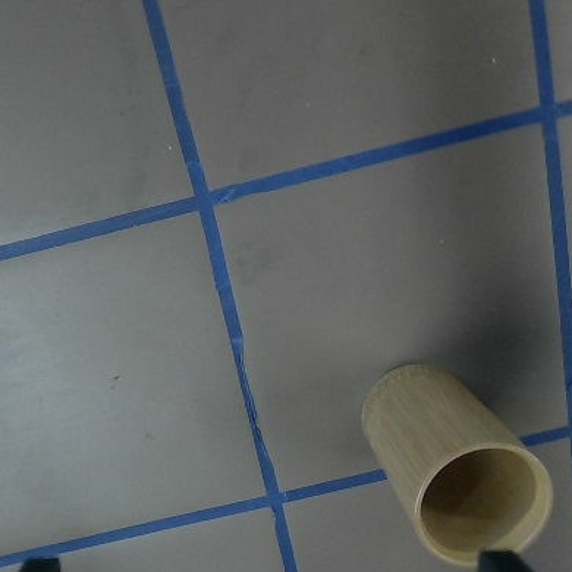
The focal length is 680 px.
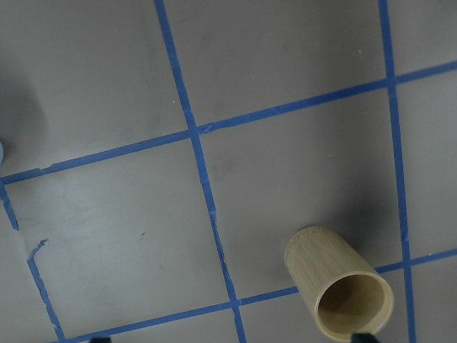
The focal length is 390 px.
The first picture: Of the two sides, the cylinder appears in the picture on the right.
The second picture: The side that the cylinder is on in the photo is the right.
